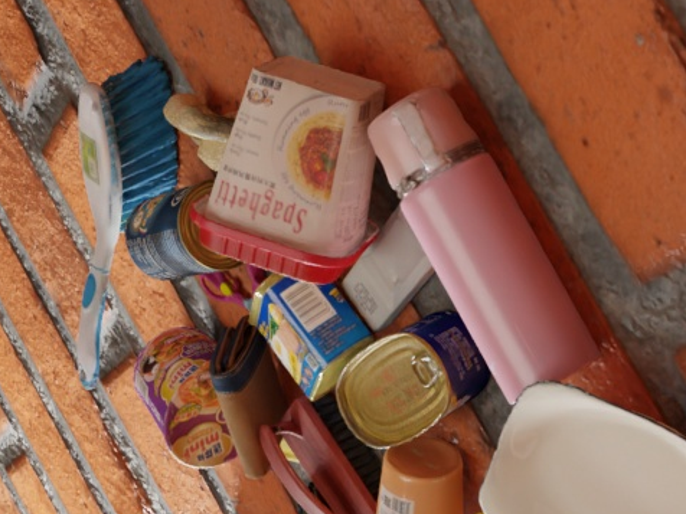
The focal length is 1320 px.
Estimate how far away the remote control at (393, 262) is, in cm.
94.4
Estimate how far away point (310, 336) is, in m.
0.994
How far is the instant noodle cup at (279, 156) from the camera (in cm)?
88.7
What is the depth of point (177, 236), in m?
1.071
